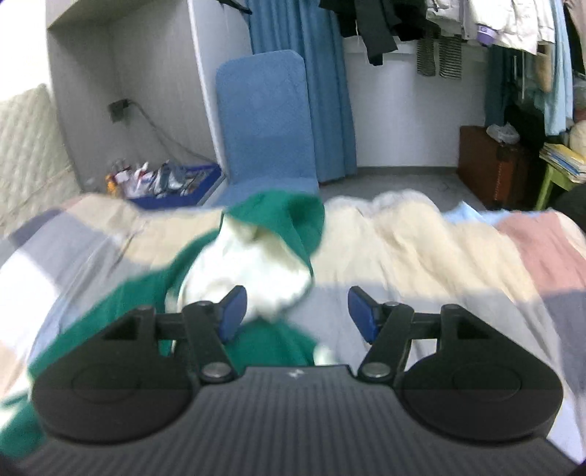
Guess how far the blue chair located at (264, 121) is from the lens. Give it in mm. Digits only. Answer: 1058
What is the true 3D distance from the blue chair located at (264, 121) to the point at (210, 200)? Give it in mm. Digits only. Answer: 394
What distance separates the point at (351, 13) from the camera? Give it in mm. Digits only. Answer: 1140
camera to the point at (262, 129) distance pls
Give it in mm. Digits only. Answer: 1074
